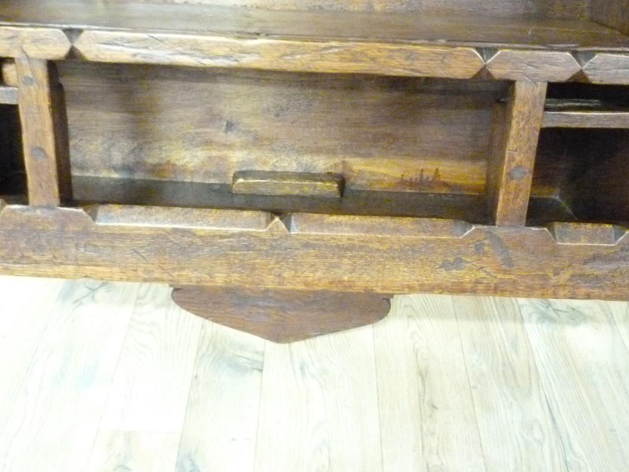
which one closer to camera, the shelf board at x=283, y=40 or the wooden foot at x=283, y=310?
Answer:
The shelf board
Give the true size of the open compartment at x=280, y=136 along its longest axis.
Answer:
50.1 centimeters
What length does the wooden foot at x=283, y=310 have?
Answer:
24.1 centimeters
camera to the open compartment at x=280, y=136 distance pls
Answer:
121.5 centimeters
